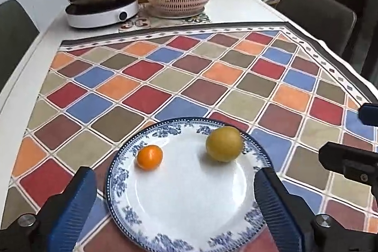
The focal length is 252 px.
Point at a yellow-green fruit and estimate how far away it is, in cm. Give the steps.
Position in the image: (222, 144)
Edges: (206, 152), (242, 137)
Apparent size = √((242 - 206)² + (152 - 137)²) = 39 px
Physical size ≈ 5.1 cm
Distance from the camera = focal length · physical size / apparent size = 252 · 5.1 / 39 = 33.0 cm
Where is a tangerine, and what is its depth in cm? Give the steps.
Position in the image: (150, 156)
Edges: (142, 170), (155, 145)
Apparent size = √((155 - 142)² + (170 - 145)²) = 28 px
Physical size ≈ 3.7 cm
Distance from the camera = focal length · physical size / apparent size = 252 · 3.7 / 28 = 33.3 cm
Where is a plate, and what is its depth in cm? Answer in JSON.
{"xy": [178, 218], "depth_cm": 27.2}
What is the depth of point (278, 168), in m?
0.323
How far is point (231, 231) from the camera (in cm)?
25.0
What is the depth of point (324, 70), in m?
0.525
